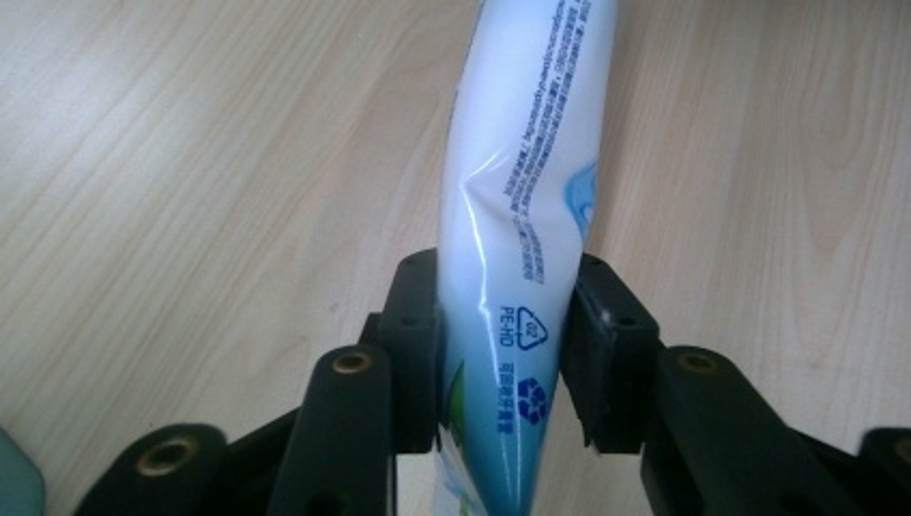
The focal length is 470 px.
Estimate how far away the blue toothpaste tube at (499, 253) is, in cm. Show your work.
True size: about 2.5 cm
Endpoints: (439, 246), (576, 262)
Size in the image = sqrt((576 - 439)^2 + (262 - 246)^2) = 138 px
Depth = focal length * true size / size in the image = 470 * 2.5 / 138 = 8.5 cm
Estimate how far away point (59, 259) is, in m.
0.182
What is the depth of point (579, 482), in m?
0.151
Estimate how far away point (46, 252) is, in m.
0.183
